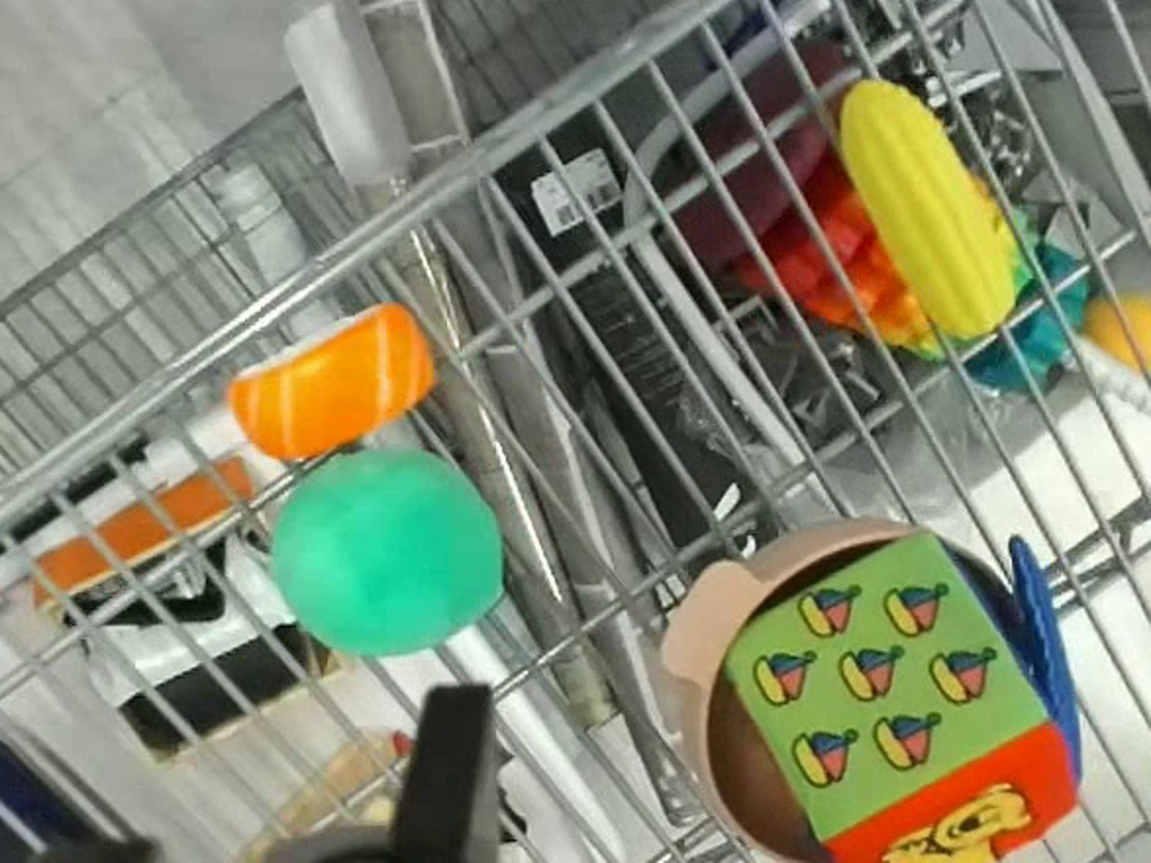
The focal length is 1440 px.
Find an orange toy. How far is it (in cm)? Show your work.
Pixel: (336, 381)
Endpoints: (245, 435), (429, 341)
Size in the image = sqrt((429 - 245)^2 + (435 - 341)^2) = 207 px
Physical size: about 6.0 cm
Distance = focal length * physical size / size in the image = 1440 * 6.0 / 207 = 41.7 cm
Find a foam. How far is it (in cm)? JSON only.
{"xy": [897, 703], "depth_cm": 42.9}
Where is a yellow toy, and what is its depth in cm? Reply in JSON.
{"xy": [926, 210], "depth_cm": 44.6}
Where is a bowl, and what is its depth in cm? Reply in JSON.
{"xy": [718, 628], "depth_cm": 45.2}
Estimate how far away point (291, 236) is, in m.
0.996
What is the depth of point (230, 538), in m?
0.827
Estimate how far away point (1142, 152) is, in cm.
106.1
